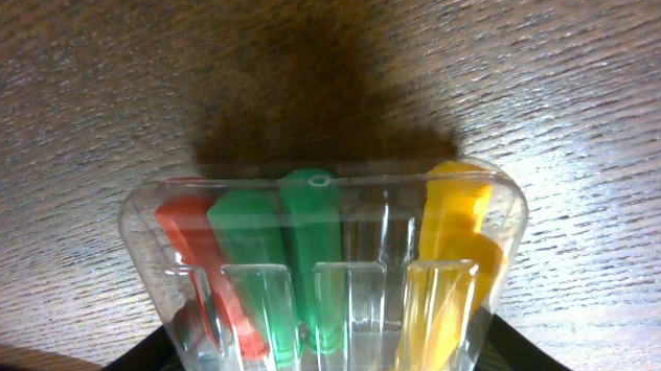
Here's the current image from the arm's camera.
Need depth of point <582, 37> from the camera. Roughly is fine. 6 cm
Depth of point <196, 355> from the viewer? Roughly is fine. 7 cm
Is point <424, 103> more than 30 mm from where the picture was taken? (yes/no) yes
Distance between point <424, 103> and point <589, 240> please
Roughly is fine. 6 cm
